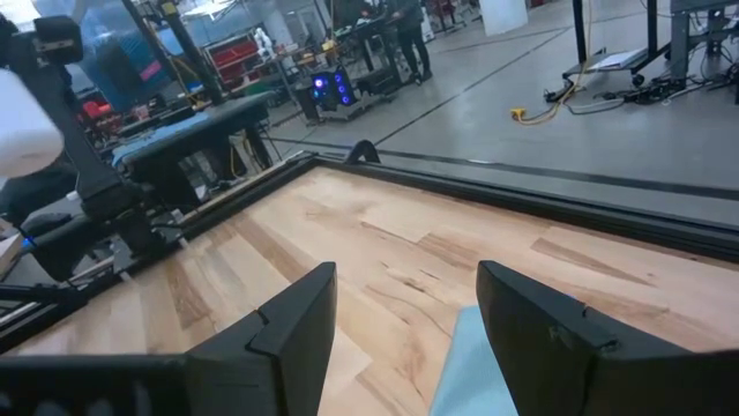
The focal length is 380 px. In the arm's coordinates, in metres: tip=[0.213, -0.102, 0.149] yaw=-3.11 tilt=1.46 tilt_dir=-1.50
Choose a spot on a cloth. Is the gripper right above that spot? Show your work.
Cloth: pixel (473, 370)
Going straight down, the gripper lands: below the image
Gap right in the image ≈ 0.012 m
Gap up in the image ≈ 0.087 m
Image right, in the arm's axes = (cos(yaw), sin(yaw)) = (cos(-3.11), sin(-3.11)) = (-1.000, -0.032)
Image up, in the arm's axes = (-sin(yaw), cos(yaw)) = (0.032, -1.000)
Move = gap right * image right + gap up * image up = 0.012 * (-1.000, -0.032) + 0.087 * (0.032, -1.000) = (-0.009, -0.087) m
Goal = tip + move = (0.213, -0.102) + (-0.009, -0.087) = (0.204, -0.189) m
Distance to move = sqrt((-0.009)^2 + (-0.087)^2) = 0.087 m
Lined up (within 0.02 m)? 0.087 >= 0.02, so no
